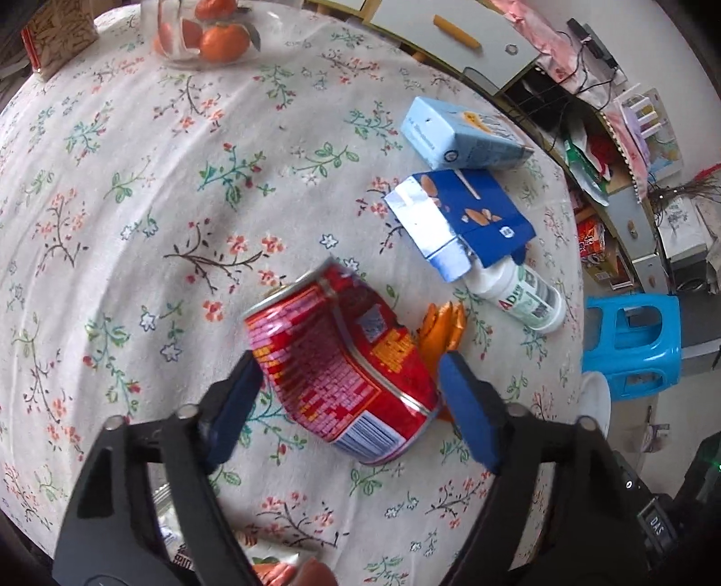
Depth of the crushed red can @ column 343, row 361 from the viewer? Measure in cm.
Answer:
10.1 cm
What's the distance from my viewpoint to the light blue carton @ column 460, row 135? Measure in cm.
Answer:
14.8 cm
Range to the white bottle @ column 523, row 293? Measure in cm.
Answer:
15.4 cm
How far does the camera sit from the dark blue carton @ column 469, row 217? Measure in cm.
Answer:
15.2 cm
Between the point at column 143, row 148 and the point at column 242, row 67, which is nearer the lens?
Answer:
The point at column 143, row 148
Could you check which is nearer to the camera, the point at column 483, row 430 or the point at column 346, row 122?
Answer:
The point at column 483, row 430
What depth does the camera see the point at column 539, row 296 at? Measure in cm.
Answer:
15.7 cm
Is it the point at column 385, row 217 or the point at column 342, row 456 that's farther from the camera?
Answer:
The point at column 385, row 217
